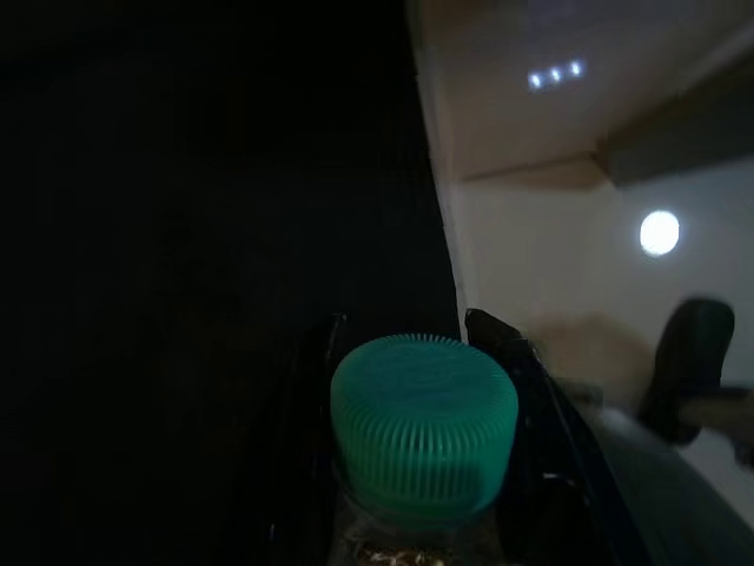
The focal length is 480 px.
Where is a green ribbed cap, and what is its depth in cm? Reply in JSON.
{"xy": [425, 409], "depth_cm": 6.5}
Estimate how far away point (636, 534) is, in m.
0.061
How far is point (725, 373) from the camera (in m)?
0.597
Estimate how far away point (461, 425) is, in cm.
6.3
